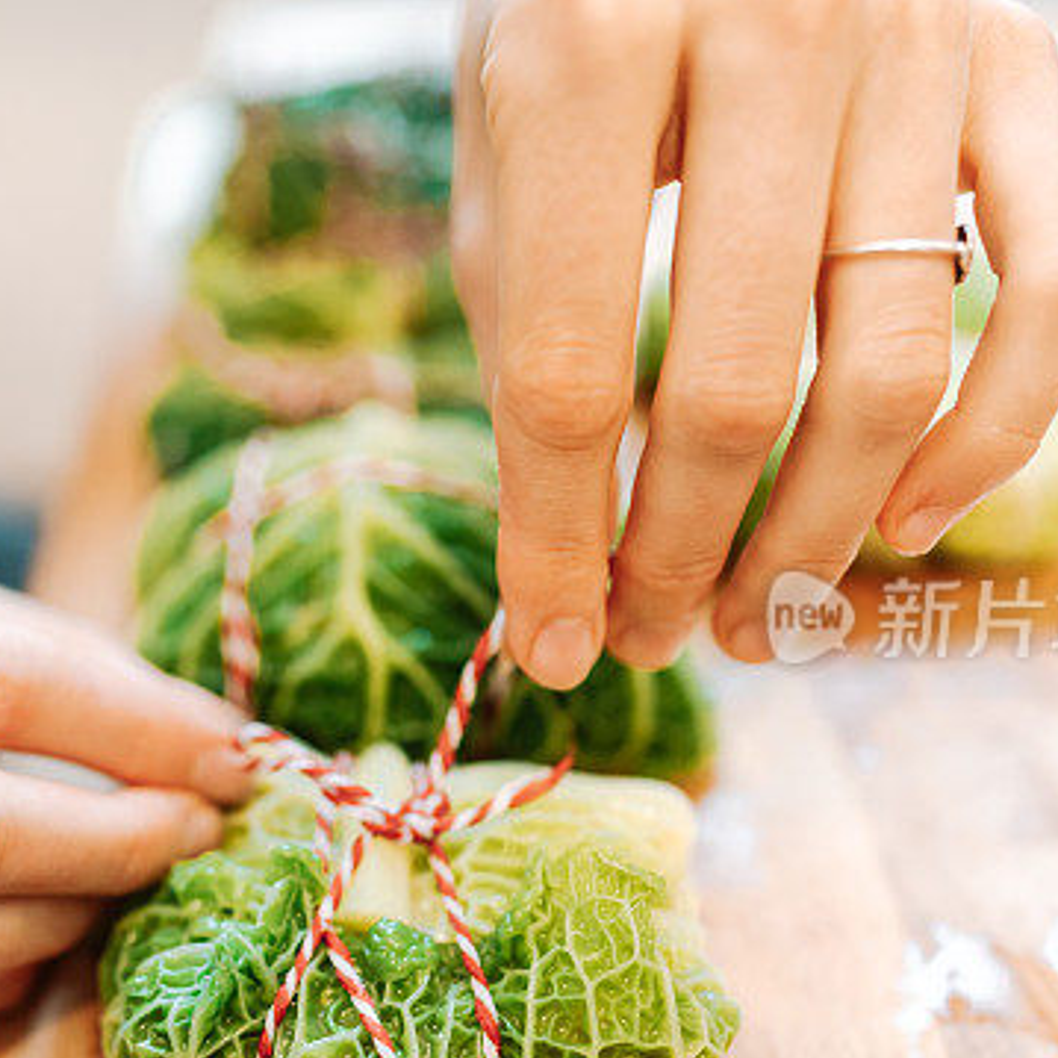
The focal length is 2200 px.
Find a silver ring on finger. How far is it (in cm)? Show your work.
Pixel: (918, 249)
Opposite edges: (823, 249), (976, 249)
Size in pixels = 976 − 823 = 153 px
Physical size ≈ 1.8 cm
Distance = focal length × physical size / size in pixels = 2200 × 1.8 / 153 = 25.9 cm
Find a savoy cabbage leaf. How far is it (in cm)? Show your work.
Pixel: (537, 962)
Opposite edges: (101, 991), (702, 950)
Size in pixels = √((702 − 101)² + (991 − 950)²) = 602 px
Physical size ≈ 7.9 cm
Distance = focal length × physical size / size in pixels = 2200 × 7.9 / 602 = 28.9 cm
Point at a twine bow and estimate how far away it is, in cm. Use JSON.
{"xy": [361, 800], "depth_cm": 30.7}
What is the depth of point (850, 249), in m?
0.261
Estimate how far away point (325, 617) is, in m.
0.336
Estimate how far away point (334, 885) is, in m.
0.292
